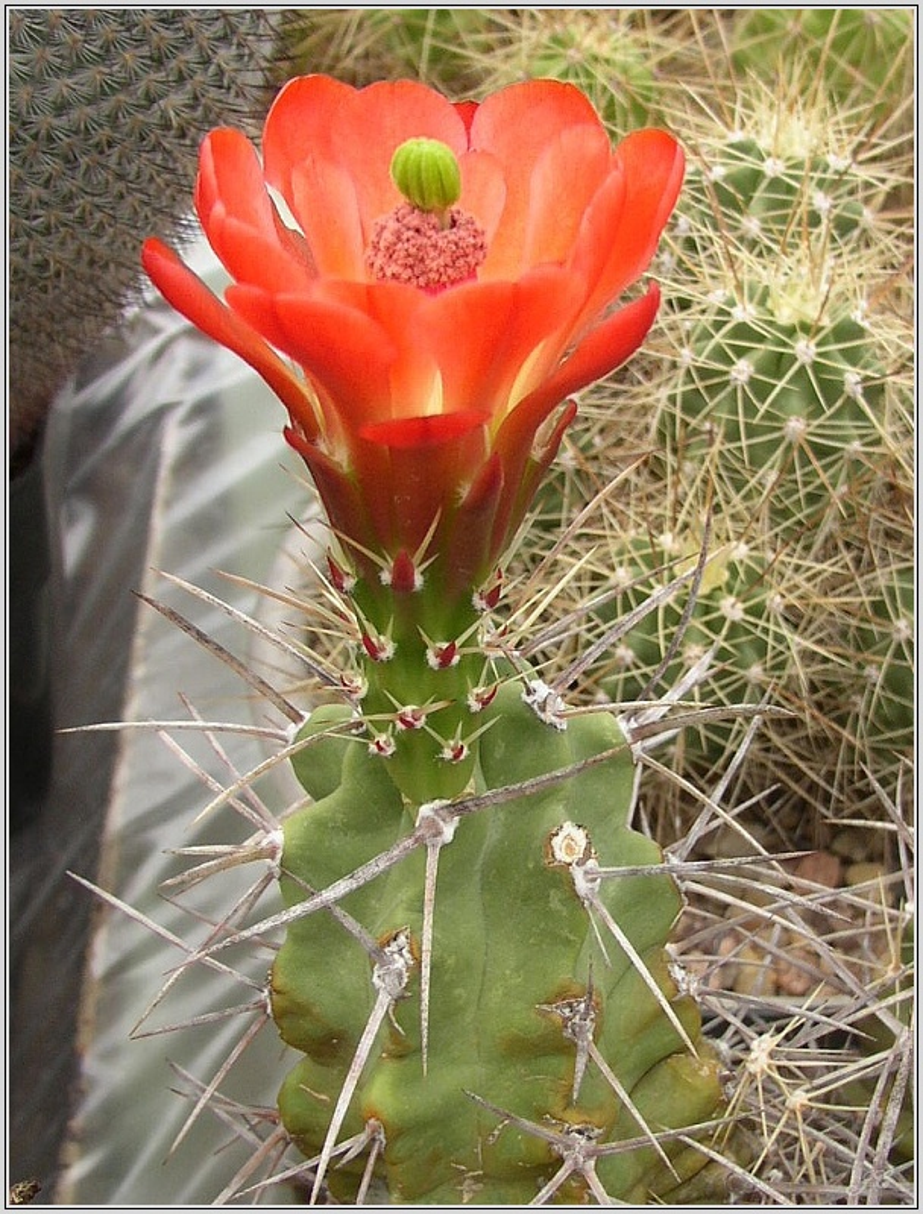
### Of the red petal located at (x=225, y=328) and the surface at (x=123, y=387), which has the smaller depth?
the red petal located at (x=225, y=328)

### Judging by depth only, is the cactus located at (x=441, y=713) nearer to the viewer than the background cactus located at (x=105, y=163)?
yep

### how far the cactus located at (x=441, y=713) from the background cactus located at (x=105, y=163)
12.1cm

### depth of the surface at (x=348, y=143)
17.4cm

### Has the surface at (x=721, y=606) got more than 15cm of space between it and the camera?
yep

